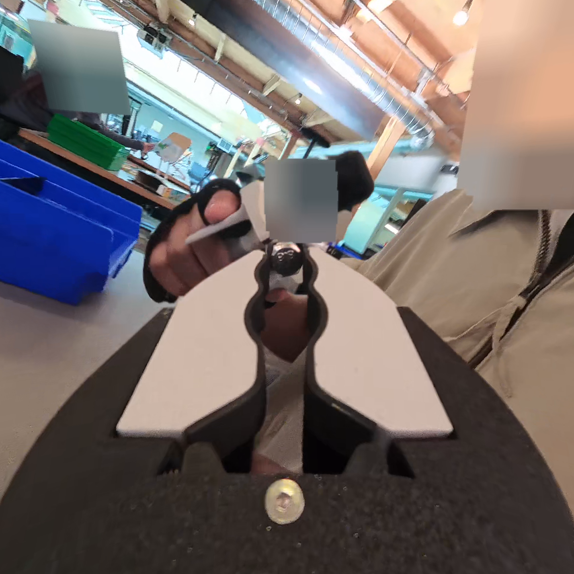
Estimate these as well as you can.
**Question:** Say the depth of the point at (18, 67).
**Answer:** The point at (18, 67) sits about 1.868 meters away.

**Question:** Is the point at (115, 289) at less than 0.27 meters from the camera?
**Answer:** No.

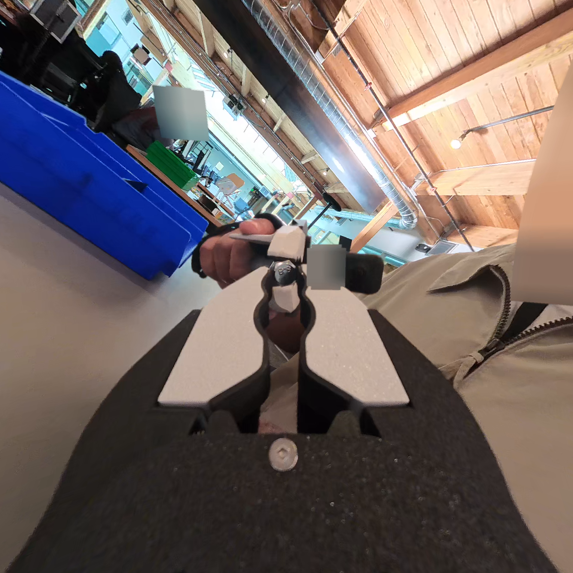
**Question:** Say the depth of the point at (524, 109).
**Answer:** The point at (524, 109) sits about 2.342 meters away.

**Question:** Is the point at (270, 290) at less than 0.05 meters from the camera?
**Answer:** No.

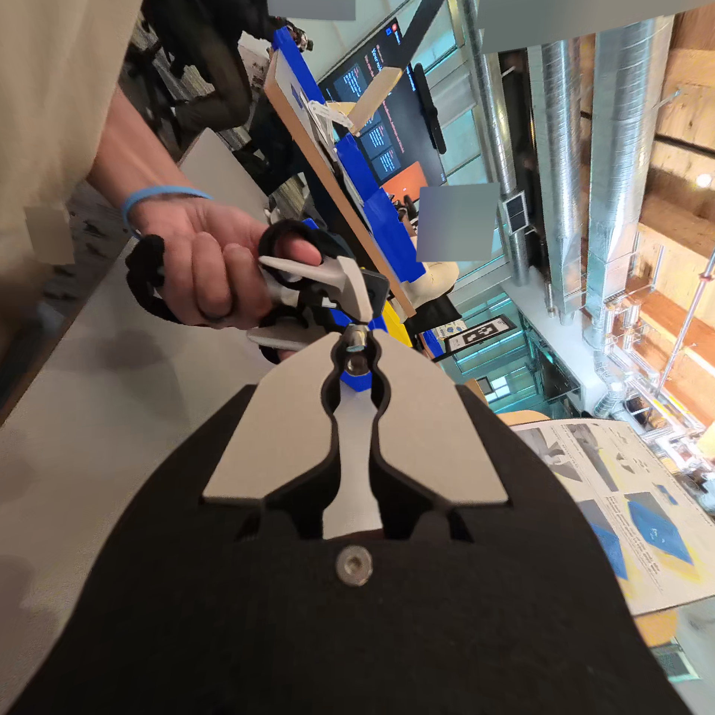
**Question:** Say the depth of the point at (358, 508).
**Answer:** The point at (358, 508) sits about 0.422 meters away.

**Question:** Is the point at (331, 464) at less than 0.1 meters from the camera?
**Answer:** Yes.

